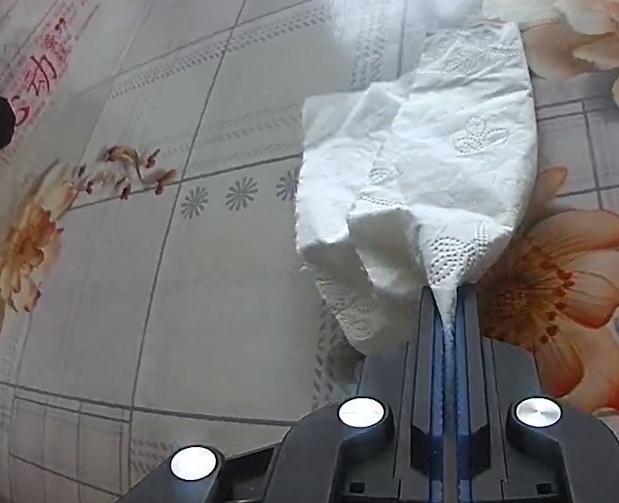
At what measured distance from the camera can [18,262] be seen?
0.850 ft

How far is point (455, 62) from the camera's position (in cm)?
15.2

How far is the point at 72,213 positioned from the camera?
0.807 ft

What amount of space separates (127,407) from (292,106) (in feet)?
0.395

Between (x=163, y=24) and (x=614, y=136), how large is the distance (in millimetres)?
255

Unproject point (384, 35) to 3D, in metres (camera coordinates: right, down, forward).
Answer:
(0.025, -0.077, 0.184)

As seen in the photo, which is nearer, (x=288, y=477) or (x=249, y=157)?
(x=288, y=477)

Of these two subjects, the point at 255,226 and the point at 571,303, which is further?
the point at 255,226

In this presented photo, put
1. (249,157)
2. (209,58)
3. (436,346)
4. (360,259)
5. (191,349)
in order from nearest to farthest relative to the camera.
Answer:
1. (436,346)
2. (360,259)
3. (191,349)
4. (249,157)
5. (209,58)

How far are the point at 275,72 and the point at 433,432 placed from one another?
0.162 metres

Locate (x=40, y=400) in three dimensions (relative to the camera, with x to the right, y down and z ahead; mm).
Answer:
(-115, 64, 203)

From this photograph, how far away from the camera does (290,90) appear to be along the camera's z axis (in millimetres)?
197

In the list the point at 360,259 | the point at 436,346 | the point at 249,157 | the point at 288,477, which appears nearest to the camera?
the point at 288,477

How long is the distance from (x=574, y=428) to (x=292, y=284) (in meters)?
0.098

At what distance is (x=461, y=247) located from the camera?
0.376 ft

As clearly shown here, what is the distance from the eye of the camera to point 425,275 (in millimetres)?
119

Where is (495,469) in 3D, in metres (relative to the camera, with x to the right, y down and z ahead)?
(0.025, 0.033, 0.072)

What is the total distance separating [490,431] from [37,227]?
0.252 m

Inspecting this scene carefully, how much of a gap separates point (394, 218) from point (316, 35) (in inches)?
4.44

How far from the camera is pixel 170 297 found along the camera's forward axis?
0.183m

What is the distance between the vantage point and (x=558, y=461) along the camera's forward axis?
0.068 meters

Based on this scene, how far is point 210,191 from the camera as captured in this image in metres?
0.195

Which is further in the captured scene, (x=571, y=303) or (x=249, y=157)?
(x=249, y=157)
